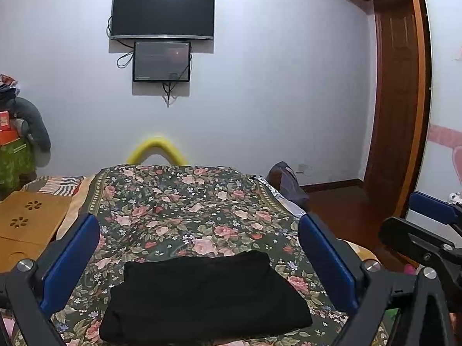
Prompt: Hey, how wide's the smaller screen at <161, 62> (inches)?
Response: Around 16.0 in across.

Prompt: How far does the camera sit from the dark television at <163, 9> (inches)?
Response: It's about 58.0 in away.

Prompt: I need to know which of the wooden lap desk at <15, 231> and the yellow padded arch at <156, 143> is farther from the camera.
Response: The yellow padded arch, by depth.

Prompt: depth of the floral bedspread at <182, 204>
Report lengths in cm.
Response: 86.1 cm or so.

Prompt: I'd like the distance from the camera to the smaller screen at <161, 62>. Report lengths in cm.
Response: 155.9 cm or so.

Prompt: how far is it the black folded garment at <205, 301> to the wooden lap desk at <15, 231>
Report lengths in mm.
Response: Best guess: 691 mm.

